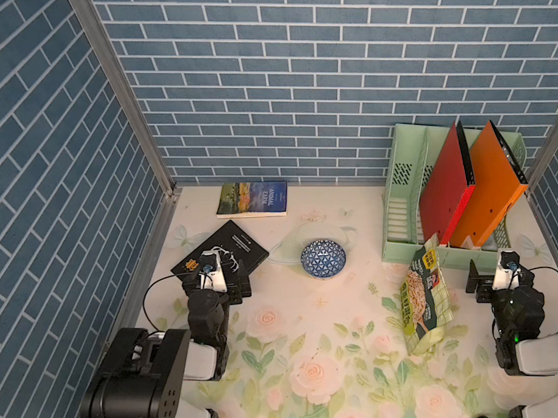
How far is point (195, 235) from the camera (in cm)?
110.8
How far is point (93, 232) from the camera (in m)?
0.887
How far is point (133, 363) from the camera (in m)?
0.515
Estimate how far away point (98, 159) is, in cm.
90.3
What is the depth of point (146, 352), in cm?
52.1
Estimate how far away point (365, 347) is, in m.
0.893
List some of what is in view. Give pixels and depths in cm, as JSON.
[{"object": "green oats bag", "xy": [426, 313], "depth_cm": 81.0}, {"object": "blue patterned ceramic bowl", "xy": [323, 258], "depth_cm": 103.5}, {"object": "blue landscape book", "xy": [238, 199], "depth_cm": 117.9}, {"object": "red folder", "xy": [450, 180], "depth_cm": 81.3}]
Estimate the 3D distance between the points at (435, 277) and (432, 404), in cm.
27.6
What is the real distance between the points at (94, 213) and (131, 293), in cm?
26.3
